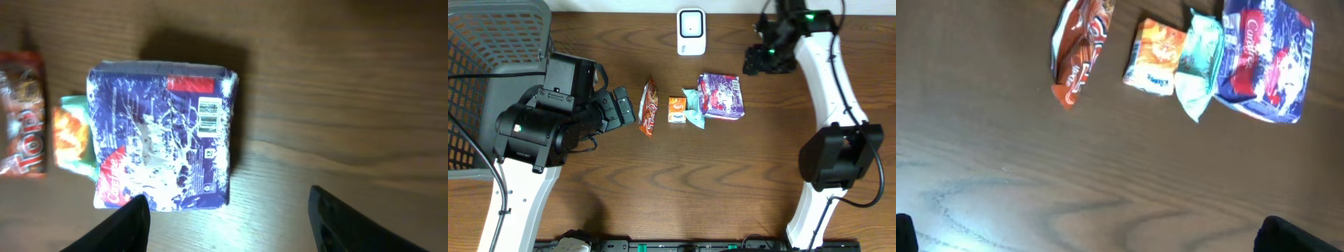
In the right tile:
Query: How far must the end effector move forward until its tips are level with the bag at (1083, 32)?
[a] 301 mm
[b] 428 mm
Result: [a] 301 mm
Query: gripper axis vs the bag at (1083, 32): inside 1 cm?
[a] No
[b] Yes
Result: [a] No
